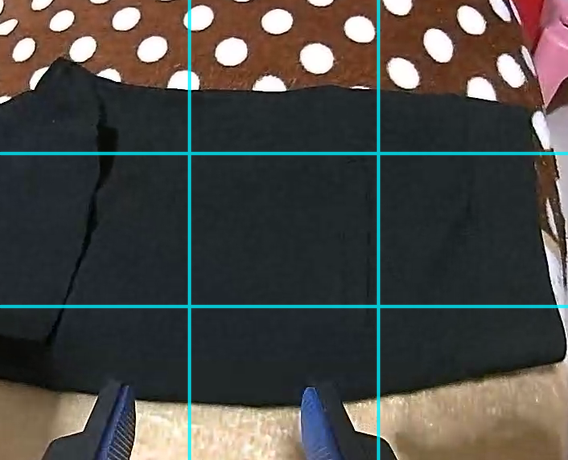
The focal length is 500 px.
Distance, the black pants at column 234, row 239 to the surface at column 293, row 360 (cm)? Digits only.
7.5

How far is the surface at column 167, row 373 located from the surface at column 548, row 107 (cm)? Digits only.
99.6

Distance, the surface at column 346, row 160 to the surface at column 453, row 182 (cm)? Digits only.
6.5

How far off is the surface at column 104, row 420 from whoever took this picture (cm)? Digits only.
9.3

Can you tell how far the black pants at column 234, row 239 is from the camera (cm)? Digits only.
27.4

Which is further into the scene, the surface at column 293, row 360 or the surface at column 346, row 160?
surface at column 346, row 160

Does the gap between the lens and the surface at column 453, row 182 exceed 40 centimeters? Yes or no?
No

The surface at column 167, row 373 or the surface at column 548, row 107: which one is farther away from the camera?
surface at column 548, row 107

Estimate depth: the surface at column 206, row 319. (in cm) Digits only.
25.3

